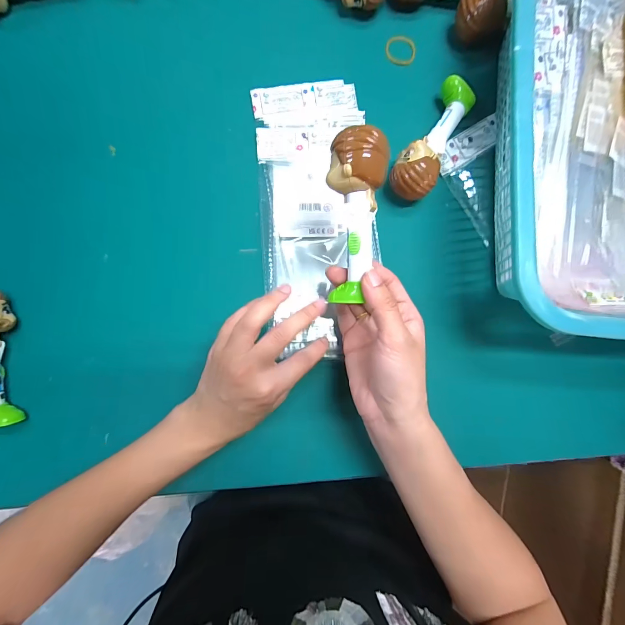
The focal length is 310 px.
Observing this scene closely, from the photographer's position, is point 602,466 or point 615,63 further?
point 602,466

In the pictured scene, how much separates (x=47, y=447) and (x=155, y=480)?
14.3cm

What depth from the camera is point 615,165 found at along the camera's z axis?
0.278 meters

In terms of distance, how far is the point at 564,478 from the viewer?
40.5 cm

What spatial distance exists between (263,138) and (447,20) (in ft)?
0.776

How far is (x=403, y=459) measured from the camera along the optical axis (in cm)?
23.5

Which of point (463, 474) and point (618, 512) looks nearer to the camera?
point (463, 474)

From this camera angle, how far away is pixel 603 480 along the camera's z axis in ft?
1.179

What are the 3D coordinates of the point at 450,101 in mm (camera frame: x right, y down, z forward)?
(140, -213, 314)

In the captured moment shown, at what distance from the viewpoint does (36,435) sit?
0.303 m

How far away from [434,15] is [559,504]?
0.608 metres

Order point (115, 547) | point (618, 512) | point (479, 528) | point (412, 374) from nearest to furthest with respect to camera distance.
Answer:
1. point (412, 374)
2. point (479, 528)
3. point (618, 512)
4. point (115, 547)

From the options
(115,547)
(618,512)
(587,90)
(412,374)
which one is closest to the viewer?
(412,374)

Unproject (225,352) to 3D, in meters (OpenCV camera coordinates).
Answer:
(-0.066, 0.030, 0.236)

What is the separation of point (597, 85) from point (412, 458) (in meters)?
0.357

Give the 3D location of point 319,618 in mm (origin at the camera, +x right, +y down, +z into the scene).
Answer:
(4, 202, 205)

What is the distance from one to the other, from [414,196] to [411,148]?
0.141 ft

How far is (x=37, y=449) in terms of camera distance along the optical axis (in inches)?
11.94

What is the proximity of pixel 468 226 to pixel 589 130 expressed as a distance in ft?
0.393

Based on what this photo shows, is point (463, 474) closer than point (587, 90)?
Yes

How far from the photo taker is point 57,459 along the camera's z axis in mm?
304

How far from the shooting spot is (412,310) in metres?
0.243

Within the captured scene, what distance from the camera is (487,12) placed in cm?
30.1
